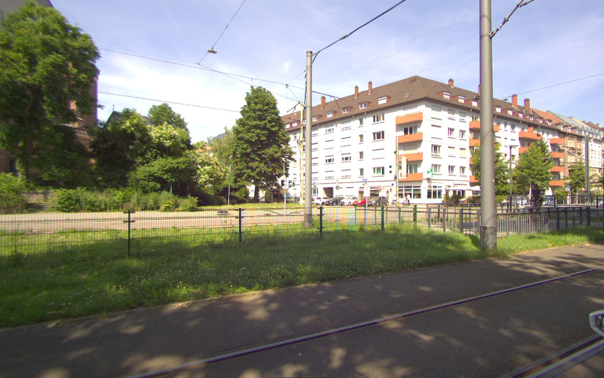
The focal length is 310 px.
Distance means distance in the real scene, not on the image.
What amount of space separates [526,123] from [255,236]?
71.2 m

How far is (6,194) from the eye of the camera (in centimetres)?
2249

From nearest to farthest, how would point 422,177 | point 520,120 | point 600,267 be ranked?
point 600,267 < point 422,177 < point 520,120

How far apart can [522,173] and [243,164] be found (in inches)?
1564

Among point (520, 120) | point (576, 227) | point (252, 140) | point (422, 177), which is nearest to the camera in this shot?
point (576, 227)

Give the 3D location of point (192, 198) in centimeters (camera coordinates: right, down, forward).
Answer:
(-1028, 62, 2848)

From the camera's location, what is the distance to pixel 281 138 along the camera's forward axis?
4542 cm

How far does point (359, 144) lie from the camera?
54.7 meters

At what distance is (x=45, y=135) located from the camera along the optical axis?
1055 inches

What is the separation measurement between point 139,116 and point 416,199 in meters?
37.9

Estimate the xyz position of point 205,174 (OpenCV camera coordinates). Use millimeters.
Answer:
(-10152, -1694, 31878)

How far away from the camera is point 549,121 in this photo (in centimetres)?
7042

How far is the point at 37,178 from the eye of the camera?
98.2 ft

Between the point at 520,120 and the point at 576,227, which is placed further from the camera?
the point at 520,120

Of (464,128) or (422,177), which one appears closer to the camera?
(422,177)

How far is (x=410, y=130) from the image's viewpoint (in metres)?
47.6

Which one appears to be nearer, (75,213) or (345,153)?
(75,213)

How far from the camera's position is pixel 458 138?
50.7 m

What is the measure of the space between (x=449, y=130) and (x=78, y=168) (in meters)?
50.2

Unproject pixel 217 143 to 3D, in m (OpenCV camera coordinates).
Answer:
(-15.63, -8.34, 55.82)

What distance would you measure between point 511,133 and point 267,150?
1909 inches

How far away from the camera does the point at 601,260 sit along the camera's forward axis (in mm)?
6929

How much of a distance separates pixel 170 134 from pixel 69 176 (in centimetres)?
1037
